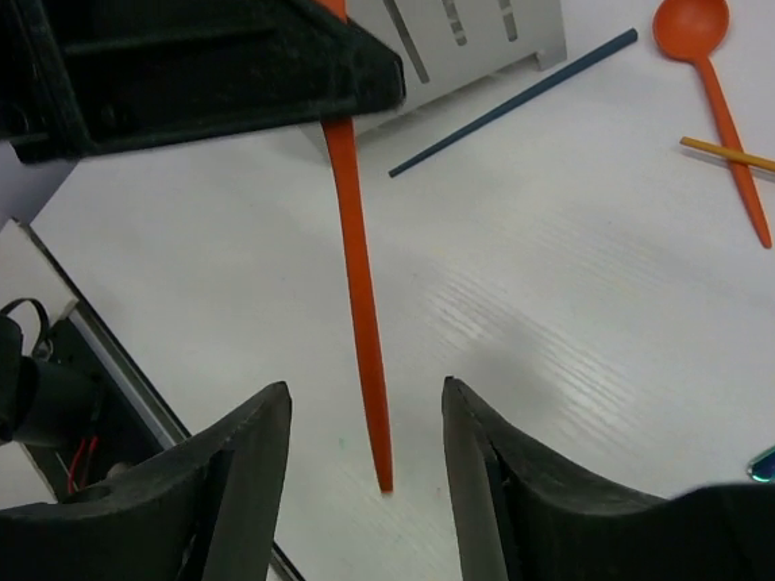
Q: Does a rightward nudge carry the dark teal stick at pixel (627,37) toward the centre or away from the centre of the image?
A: away from the centre
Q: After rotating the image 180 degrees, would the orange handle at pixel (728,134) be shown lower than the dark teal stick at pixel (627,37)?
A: no
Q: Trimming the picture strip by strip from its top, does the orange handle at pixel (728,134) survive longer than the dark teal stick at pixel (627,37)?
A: yes
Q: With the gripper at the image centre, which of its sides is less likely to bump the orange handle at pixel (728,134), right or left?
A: left
